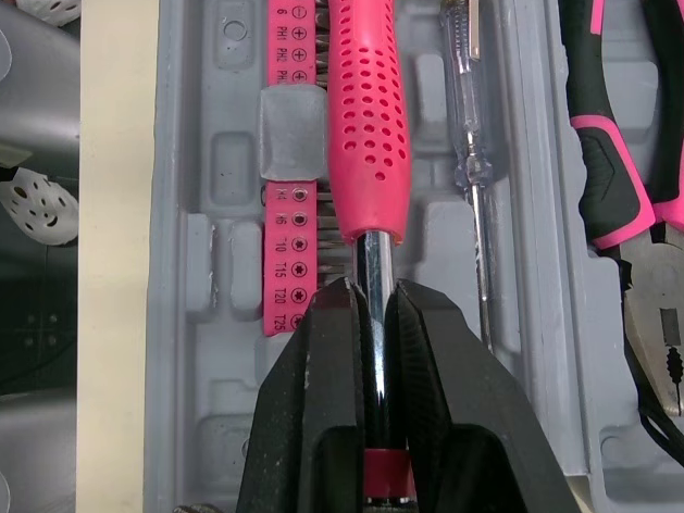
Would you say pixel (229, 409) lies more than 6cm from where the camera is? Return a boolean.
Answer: true
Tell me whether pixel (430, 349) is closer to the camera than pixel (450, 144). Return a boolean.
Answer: true
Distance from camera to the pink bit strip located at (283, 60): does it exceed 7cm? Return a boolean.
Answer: true
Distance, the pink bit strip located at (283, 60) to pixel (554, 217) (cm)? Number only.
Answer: 10
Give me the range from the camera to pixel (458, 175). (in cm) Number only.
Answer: 14
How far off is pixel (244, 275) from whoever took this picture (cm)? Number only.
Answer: 13
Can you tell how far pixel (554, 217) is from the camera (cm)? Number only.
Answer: 13
